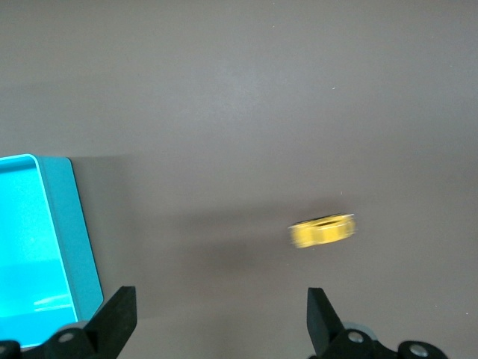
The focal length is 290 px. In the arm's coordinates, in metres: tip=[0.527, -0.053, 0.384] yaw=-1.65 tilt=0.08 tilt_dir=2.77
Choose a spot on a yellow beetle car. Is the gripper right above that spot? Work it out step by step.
Yellow beetle car: at (331, 228)
Going straight down, the gripper lands at: (240, 181)
Offset right in the picture ≈ 0.162 m
Offset up in the picture ≈ -0.080 m
Picture right, in the arm's axes = (cos(yaw), sin(yaw)) = (cos(-1.65), sin(-1.65)) = (-0.079, -0.997)
Picture up, in the arm's axes = (-sin(yaw), cos(yaw)) = (0.997, -0.079)
Move = offset right * picture right + offset up * picture up = 0.162 * (-0.079, -0.997) + (-0.080) * (0.997, -0.079) = (-0.093, -0.155) m
Target = tip + move = (0.527, -0.053) + (-0.093, -0.155) = (0.434, -0.208) m
Length of the move = sqrt((-0.093)^2 + (-0.155)^2) = 0.181 m
Lined up (within 0.02 m)? 0.181 >= 0.02, so no
